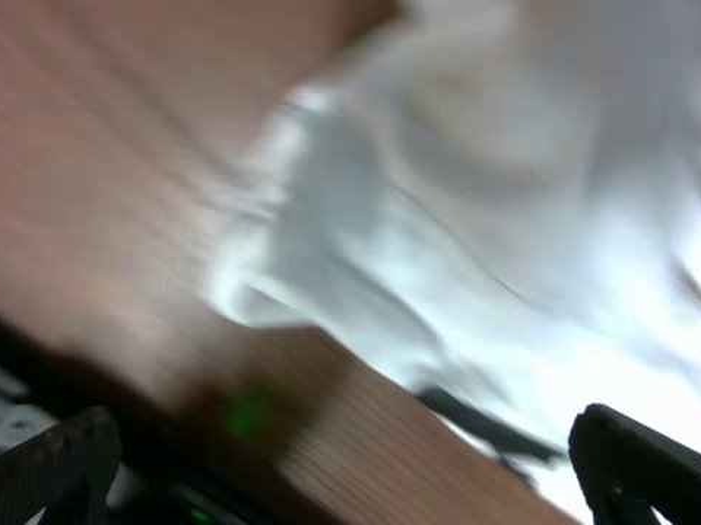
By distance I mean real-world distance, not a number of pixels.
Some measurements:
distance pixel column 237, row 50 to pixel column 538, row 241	14.3 centimetres
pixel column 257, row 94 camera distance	18.4 centimetres
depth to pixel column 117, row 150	19.4 centimetres
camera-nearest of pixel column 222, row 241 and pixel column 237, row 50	Pixel column 237, row 50
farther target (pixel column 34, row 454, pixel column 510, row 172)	Pixel column 510, row 172
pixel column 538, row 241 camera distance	20.1 centimetres
